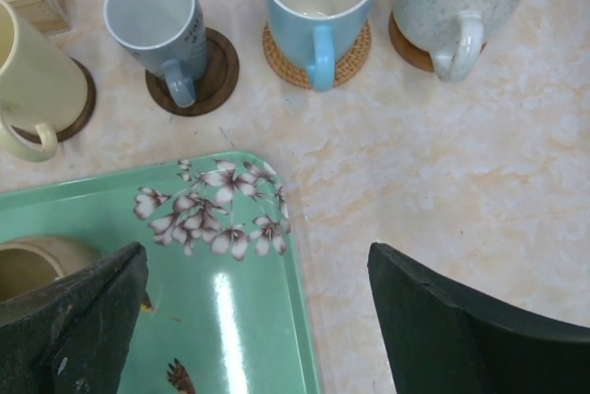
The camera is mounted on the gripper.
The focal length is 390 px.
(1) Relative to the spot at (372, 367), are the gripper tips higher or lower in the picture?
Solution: Higher
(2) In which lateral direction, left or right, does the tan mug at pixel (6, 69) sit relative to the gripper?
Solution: Left
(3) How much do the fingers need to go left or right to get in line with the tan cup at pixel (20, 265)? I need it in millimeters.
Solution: 185 mm left
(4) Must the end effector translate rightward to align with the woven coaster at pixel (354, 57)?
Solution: Yes
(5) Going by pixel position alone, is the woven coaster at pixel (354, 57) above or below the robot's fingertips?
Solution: Above
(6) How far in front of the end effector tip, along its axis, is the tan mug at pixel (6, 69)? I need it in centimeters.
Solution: 16.8 cm
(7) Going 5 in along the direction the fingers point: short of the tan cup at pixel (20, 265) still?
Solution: No
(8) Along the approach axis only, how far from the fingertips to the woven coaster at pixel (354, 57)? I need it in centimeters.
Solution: 25.0 cm
